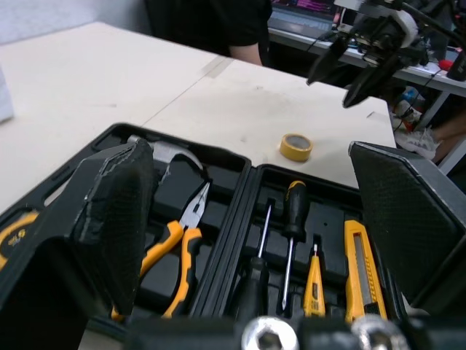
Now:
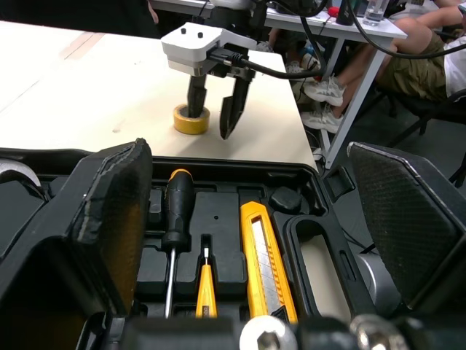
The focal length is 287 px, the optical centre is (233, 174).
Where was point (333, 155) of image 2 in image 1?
hidden
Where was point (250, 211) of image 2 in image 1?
[352, 227]
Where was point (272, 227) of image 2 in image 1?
[370, 244]
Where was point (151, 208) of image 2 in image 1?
[276, 204]
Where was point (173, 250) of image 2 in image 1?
[292, 239]
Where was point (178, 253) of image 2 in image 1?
[295, 241]
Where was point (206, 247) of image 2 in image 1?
[316, 244]
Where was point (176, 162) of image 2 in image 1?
[298, 175]
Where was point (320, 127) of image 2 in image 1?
hidden
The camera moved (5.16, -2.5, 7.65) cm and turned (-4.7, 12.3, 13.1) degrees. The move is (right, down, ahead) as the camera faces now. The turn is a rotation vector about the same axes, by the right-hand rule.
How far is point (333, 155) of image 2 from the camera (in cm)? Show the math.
In image 1: hidden, so can't triangulate
Depth: about 132.4 cm
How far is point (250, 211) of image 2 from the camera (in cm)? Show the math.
In image 1: (352, 227)
Lens distortion: small
Corrected for the turn = (352, 227) rotated by (4.7, -12.3, -13.1) degrees = (290, 181)
Disparity in x = 290 - 250 = 40 px
Pixels from centre = 290 - 233 = 57 px
Depth = (focal length * move right - pixels from centre * move ahead) / disparity = (287 * 5.16 - 57 * 7.65) / 40 = (1480.92 - 436.05) / 40 = 1044.87 / 40 = 26.1 cm
